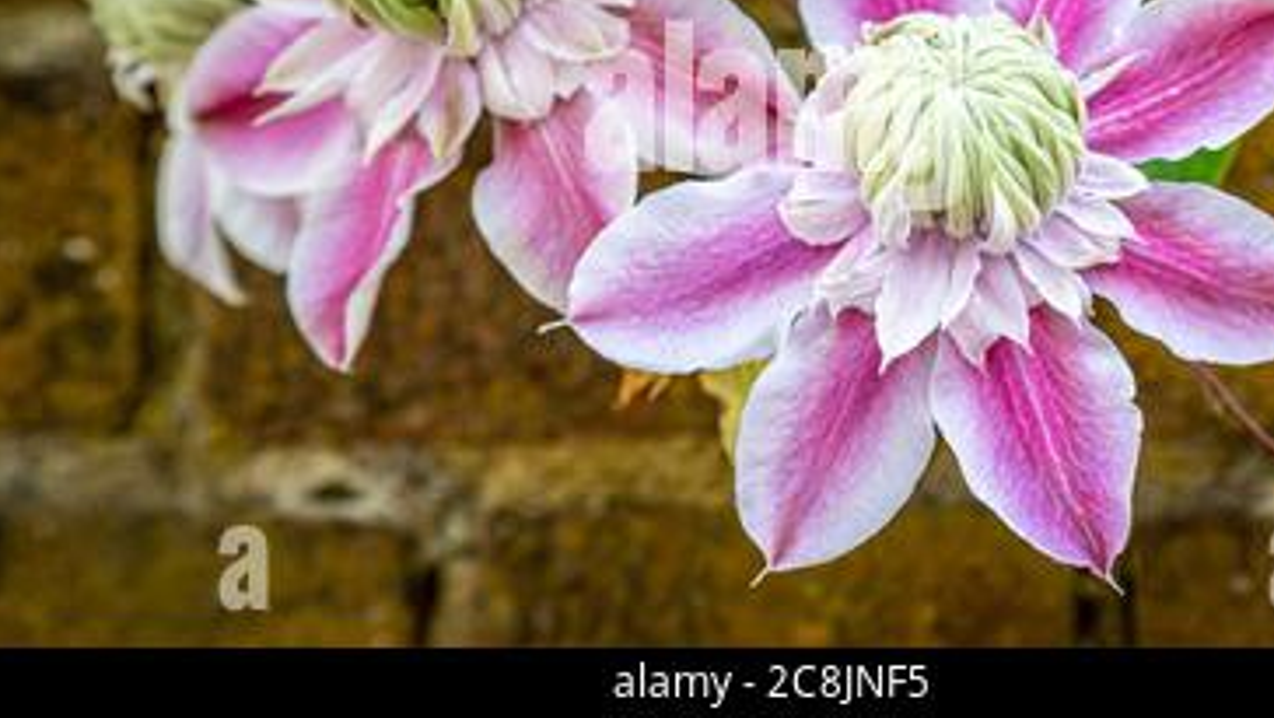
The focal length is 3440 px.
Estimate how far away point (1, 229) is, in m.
0.750
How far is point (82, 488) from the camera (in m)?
0.744
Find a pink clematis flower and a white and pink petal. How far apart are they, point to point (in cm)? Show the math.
Pink clematis flower: pixel (967, 229), depth ~ 53.7 cm
White and pink petal: pixel (698, 274), depth ~ 54.1 cm
Difference in the image plane ~ 4.3 cm
Depth difference = 54.1 - 53.7 = 0.4 cm
Total distance = sqrt(difference in the image plane**2 + depth difference**2) = sqrt(4.3**2 + 0.4**2) = 4.3 cm
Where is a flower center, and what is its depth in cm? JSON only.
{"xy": [960, 127], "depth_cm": 52.7}
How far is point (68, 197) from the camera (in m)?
0.746
